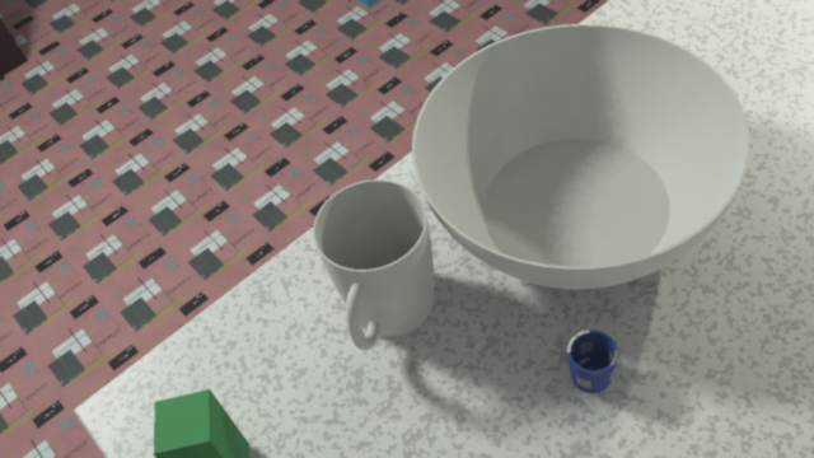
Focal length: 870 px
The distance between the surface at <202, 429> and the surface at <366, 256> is 21.2 cm.
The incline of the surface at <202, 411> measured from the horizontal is 2°.
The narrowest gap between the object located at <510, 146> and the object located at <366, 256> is 0.6 cm.
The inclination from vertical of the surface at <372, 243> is 6°.
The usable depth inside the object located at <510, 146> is 9.0 cm.
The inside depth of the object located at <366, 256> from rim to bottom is 10.0 cm.
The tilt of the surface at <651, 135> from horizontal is 52°.
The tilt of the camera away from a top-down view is 38°.
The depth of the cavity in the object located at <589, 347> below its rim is 3.4 cm.
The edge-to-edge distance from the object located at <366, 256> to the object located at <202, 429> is 10.2 cm.
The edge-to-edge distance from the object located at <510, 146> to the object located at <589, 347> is 3.0 cm.
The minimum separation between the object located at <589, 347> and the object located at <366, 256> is 11.5 cm.
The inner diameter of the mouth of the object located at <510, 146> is 24.9 cm.
